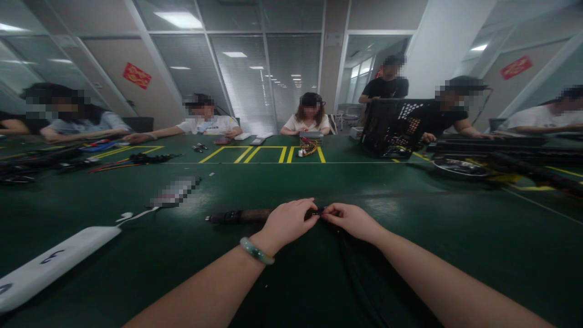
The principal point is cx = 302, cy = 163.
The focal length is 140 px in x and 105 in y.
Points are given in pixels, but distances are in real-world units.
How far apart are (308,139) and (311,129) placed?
0.584 m

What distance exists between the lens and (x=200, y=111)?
4.160ft

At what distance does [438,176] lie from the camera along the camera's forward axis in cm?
55.9

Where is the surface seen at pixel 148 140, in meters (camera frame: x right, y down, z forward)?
(-1.138, -0.223, 1.044)

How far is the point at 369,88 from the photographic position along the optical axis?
170.7 centimetres

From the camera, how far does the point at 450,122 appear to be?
49.81 inches

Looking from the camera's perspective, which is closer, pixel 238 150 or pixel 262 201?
pixel 262 201

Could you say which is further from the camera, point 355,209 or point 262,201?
point 262,201

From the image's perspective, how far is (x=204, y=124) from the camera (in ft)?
4.178

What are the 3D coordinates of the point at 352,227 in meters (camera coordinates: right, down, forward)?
(0.106, 0.182, 0.296)

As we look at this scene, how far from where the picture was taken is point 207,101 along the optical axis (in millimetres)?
1277

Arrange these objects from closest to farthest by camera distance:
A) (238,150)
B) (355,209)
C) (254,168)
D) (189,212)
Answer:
(355,209)
(189,212)
(254,168)
(238,150)

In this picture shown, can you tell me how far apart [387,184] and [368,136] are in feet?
1.497

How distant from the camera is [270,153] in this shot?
2.611 ft

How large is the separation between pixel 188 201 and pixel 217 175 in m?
0.172

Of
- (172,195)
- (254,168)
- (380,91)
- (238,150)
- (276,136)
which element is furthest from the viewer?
(380,91)

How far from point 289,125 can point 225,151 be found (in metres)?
0.720

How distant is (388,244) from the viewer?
25.4 cm

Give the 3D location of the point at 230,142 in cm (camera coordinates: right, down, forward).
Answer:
(-50.0, -19.1, 99.2)

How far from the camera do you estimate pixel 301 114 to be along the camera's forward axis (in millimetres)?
1222

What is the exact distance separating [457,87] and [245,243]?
1.544 metres

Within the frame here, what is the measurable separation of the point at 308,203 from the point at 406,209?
12.85 inches
